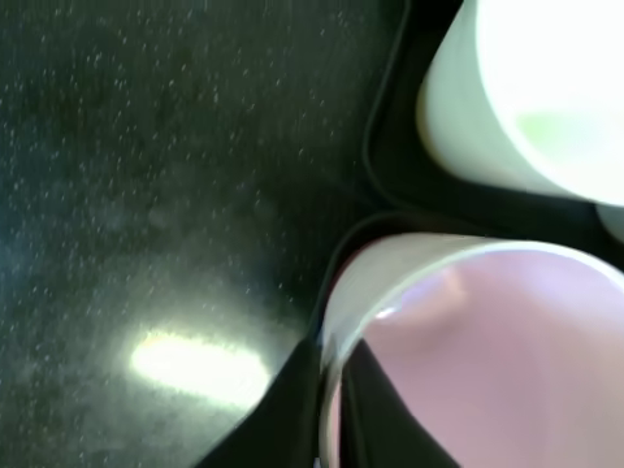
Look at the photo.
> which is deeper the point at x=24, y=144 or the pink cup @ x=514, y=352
The point at x=24, y=144
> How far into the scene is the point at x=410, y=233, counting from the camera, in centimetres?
~16.5 cm
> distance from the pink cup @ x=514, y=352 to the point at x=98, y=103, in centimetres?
~18.1 cm
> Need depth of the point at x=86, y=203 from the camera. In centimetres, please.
~16.8 cm
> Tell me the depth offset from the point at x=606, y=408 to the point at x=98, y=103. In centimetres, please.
~5.6 cm
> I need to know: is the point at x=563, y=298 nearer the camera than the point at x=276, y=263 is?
Yes
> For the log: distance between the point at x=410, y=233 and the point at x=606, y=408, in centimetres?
~8.1 cm
